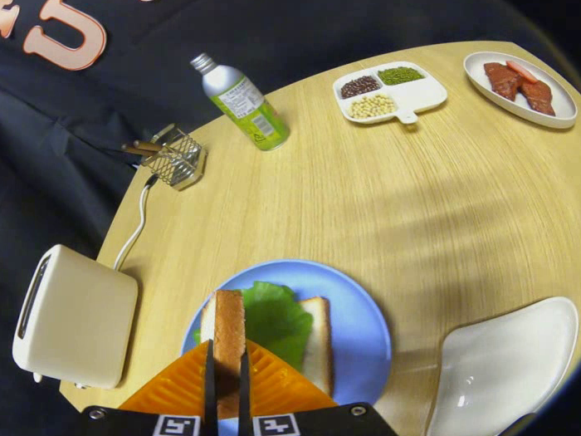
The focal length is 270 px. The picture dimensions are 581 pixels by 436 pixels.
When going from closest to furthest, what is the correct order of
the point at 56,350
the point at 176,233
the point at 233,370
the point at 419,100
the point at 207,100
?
the point at 233,370 → the point at 56,350 → the point at 419,100 → the point at 176,233 → the point at 207,100

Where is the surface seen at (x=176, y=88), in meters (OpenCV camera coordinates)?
(-0.307, -0.446, 0.665)

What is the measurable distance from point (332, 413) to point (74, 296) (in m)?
0.35

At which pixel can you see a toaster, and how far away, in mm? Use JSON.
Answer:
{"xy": [75, 318], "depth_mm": 246}

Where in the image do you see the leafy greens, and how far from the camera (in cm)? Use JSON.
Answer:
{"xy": [278, 318], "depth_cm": 21.4}

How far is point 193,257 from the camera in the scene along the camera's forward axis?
372mm

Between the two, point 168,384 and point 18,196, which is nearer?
point 168,384

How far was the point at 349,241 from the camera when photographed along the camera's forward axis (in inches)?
10.60

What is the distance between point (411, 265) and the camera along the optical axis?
0.22m

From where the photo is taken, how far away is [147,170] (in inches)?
27.46

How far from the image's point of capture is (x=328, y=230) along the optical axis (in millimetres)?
289

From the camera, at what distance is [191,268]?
360mm

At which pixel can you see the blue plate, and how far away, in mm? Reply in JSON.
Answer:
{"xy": [362, 323], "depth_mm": 197}

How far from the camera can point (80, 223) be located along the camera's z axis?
0.83 meters

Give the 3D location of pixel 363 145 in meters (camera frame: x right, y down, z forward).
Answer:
(0.096, -0.104, 0.329)

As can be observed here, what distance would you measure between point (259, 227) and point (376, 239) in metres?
0.15

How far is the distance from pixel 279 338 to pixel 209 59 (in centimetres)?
38.3

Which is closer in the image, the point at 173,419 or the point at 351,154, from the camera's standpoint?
the point at 173,419

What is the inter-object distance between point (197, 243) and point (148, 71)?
0.62m

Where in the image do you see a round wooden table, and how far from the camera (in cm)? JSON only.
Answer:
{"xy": [437, 198], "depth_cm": 24.2}

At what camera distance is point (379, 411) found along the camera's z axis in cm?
15.6
